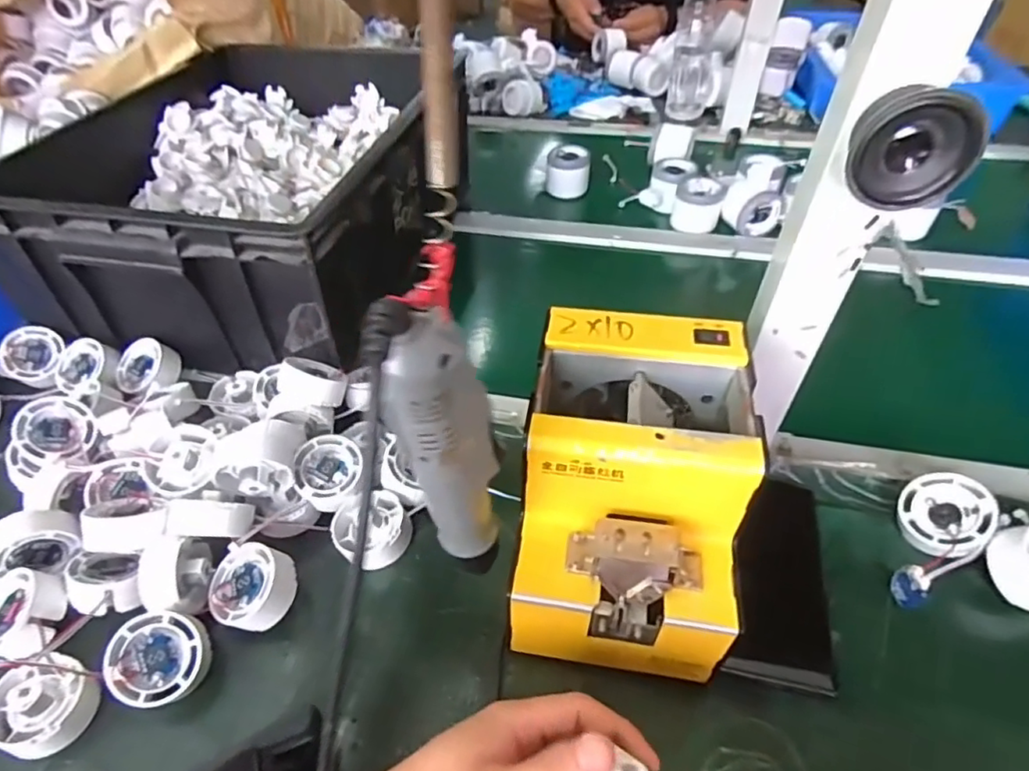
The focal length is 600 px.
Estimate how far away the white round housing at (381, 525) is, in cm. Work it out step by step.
Endpoints: (329, 529), (413, 529)
True span ≈ 6.1 cm
Span in the image = 413 - 329 = 84 px
Distance from the camera = focal length × true span / span in the image = 600 × 6.1 / 84 = 43.6 cm
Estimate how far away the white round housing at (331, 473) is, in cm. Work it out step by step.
Endpoints: (327, 434), (327, 513)
True span ≈ 6.0 cm
Span in the image = 513 - 434 = 79 px
Distance from the camera = focal length × true span / span in the image = 600 × 6.0 / 79 = 45.6 cm
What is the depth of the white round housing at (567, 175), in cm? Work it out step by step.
Endpoints: (568, 144), (568, 200)
True span ≈ 7.9 cm
Span in the image = 200 - 144 = 56 px
Distance from the camera = focal length × true span / span in the image = 600 × 7.9 / 56 = 84.6 cm
